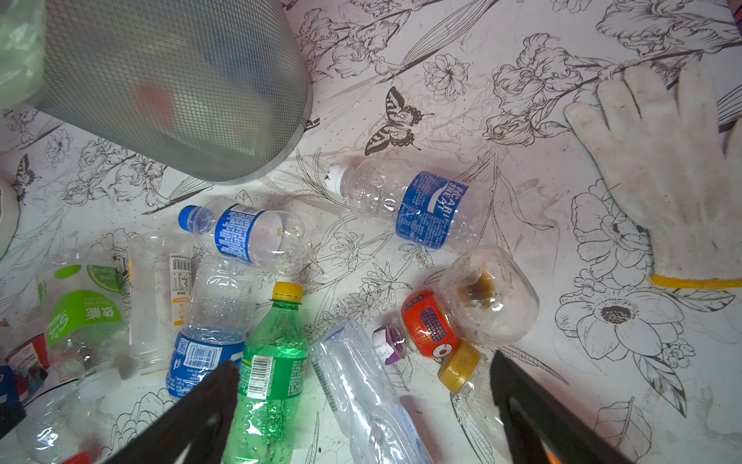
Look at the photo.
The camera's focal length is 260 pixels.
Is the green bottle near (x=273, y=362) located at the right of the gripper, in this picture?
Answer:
nope
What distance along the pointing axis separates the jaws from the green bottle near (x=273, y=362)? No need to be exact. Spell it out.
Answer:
nine centimetres
